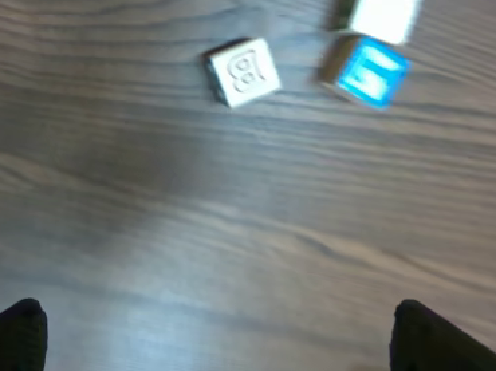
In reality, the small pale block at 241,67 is 3.1 centimetres wide.
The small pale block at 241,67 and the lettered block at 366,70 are 6.9 centimetres apart.
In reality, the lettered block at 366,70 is 3.8 centimetres wide.
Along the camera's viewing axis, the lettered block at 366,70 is 23.6 centimetres out.
